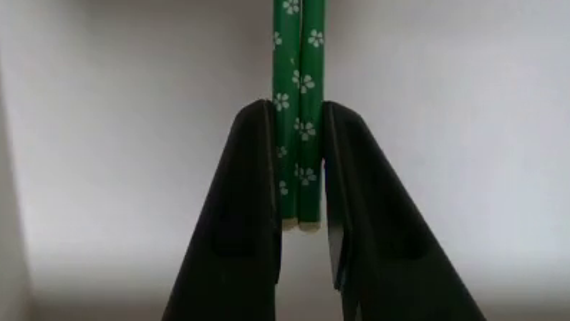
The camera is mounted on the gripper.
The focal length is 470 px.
Prompt: depth of point (507, 264)
Measure in cm. Round it.
Response: Roughly 21 cm

Prompt: Estimate how far from the lens point (481, 217) is. Measure in cm. Round it.
Response: Roughly 20 cm

Prompt: How much distance separates the camera from point (46, 317) (cm)? Round it.
Response: Roughly 23 cm

Prompt: Not the pixel distance, the real one: how far is point (523, 317) from point (507, 264) (cm)? Round it.
Response: Roughly 3 cm

Prompt: How far from the camera would you say point (503, 250) is (cm)? Round it.
Response: Roughly 21 cm

